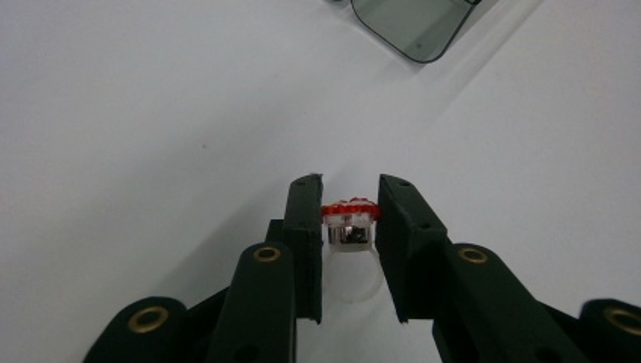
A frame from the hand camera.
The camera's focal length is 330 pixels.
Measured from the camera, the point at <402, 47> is eighteen centimetres away.
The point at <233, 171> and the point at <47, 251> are eight centimetres apart.
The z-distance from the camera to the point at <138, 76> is sixteen centimetres.
